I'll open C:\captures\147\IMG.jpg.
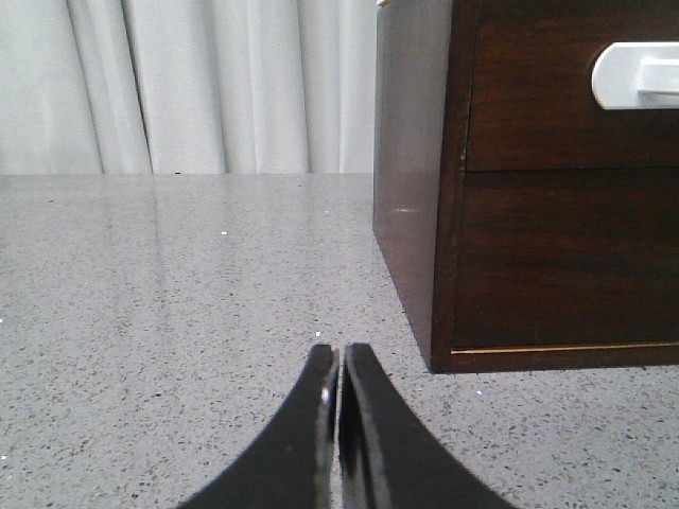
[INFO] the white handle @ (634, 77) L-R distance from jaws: Right 13.6cm
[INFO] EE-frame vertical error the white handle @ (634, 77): Up 5.4cm
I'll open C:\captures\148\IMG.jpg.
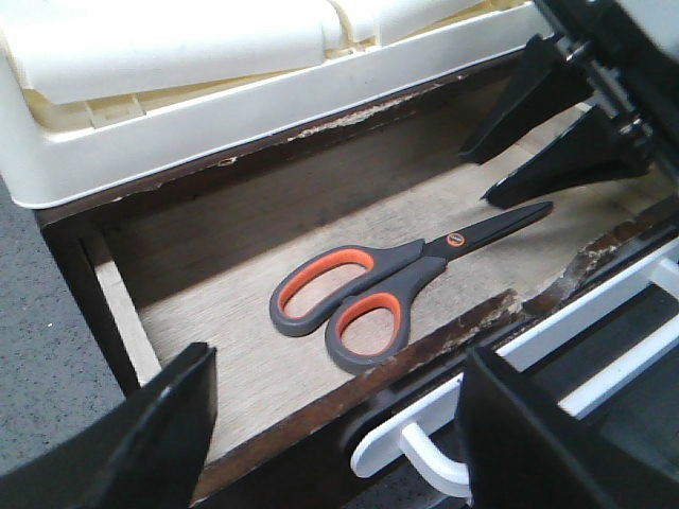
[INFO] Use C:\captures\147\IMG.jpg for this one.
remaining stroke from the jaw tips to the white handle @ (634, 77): 15.0cm
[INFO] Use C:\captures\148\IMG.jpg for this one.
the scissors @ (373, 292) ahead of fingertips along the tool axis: 16.5cm
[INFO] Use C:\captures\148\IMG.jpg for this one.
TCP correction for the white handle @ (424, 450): Right 3.1cm; down 6.6cm
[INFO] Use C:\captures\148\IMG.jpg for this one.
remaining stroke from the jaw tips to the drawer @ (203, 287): 18.4cm
